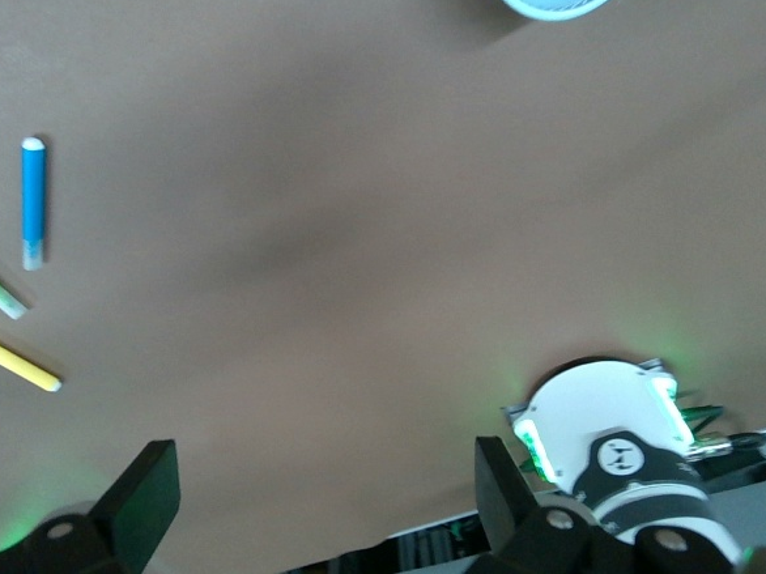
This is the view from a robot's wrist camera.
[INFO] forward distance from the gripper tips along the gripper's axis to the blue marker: 28.5 cm.
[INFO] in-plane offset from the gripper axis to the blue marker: 27.1 cm left; 8.0 cm up.
